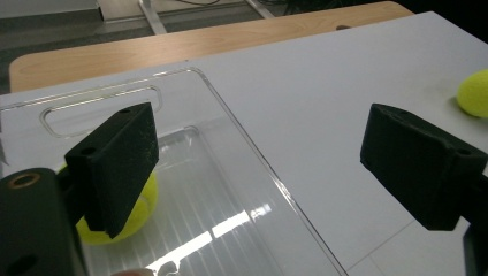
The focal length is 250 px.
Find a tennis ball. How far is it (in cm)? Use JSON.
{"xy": [473, 87], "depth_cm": 33.3}
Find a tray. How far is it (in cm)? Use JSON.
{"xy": [228, 227], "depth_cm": 20.7}
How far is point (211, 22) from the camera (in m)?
1.724
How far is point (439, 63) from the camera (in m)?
0.438
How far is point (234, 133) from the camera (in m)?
0.195
